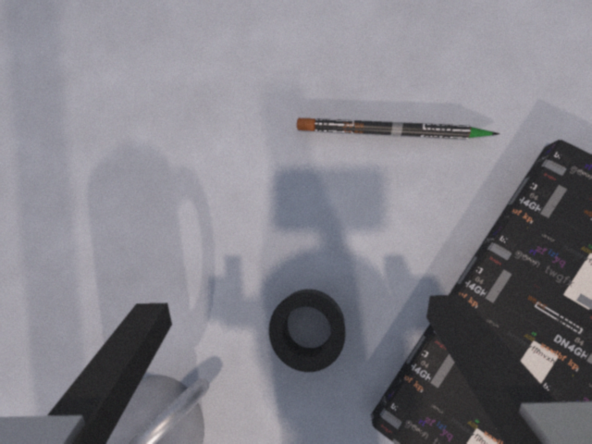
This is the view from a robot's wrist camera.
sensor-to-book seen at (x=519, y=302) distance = 180 millimetres
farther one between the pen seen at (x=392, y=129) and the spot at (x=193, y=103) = The spot at (x=193, y=103)
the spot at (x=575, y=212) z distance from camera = 181 millimetres
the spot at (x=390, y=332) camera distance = 203 millimetres
